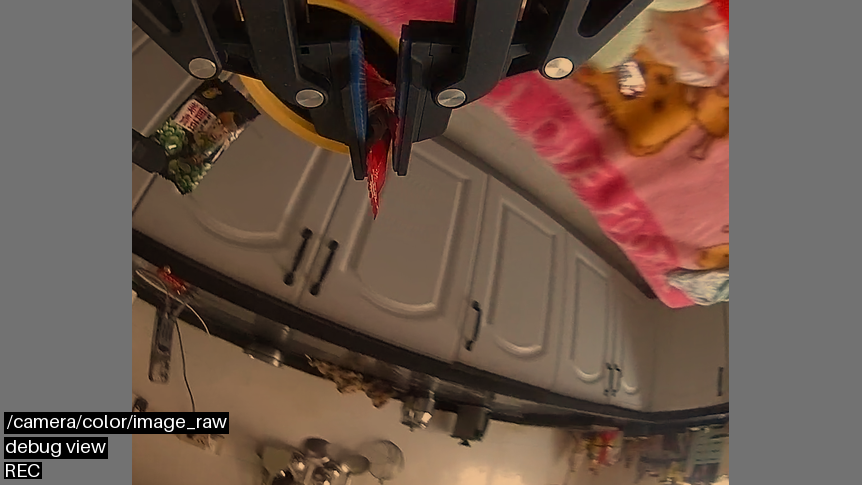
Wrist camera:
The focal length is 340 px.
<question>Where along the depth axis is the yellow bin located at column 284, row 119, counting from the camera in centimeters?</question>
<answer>46.4 cm</answer>
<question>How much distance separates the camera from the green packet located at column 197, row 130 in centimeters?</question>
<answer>18.9 cm</answer>
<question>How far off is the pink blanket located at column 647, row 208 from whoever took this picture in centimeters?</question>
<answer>38.1 cm</answer>
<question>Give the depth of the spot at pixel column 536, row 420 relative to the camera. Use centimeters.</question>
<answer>129.7 cm</answer>
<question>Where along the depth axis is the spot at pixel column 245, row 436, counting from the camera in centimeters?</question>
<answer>91.1 cm</answer>
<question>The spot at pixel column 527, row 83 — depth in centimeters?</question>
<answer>28.6 cm</answer>
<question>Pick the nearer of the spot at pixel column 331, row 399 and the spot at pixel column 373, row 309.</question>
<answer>The spot at pixel column 373, row 309</answer>
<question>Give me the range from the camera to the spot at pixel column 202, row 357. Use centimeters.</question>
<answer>91.9 cm</answer>
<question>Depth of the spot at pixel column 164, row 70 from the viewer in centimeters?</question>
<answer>60.1 cm</answer>
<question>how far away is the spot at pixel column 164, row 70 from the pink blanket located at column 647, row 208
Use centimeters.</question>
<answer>105.2 cm</answer>
